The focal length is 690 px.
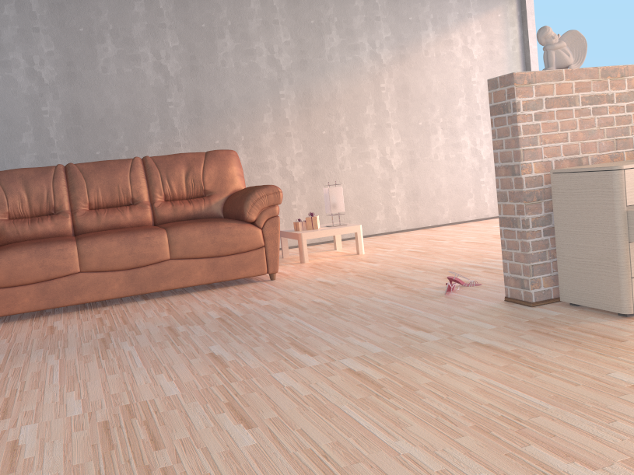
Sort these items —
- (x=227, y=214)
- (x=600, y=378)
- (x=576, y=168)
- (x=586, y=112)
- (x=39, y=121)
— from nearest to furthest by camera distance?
(x=600, y=378)
(x=576, y=168)
(x=586, y=112)
(x=227, y=214)
(x=39, y=121)

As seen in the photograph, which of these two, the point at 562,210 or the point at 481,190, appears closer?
the point at 562,210

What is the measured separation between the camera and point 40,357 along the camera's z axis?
3188 millimetres

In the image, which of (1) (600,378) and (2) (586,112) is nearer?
(1) (600,378)

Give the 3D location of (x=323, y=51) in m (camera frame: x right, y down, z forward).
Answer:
(0.06, -1.78, 6.59)

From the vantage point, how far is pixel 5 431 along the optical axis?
87.1 inches

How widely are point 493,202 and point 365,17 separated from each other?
2.35 meters

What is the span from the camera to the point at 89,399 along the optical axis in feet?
8.07

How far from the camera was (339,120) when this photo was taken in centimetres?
669

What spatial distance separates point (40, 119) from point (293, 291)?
9.75 ft

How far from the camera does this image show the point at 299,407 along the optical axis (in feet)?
7.03

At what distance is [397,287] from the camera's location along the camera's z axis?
3994 mm

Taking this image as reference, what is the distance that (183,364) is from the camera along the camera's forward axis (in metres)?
2.79

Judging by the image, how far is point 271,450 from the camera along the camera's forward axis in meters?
1.84

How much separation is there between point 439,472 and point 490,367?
2.63ft

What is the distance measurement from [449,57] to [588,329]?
491cm

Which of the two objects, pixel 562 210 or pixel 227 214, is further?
pixel 227 214

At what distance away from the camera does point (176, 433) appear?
2032mm

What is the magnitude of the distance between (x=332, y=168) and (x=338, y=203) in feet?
3.48

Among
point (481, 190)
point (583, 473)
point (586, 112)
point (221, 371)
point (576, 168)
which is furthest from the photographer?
point (481, 190)

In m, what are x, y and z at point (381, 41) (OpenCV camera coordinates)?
(0.64, -1.93, 6.80)

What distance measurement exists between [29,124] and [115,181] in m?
1.30

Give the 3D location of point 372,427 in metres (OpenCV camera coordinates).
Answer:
(0.15, 0.53, 1.93)
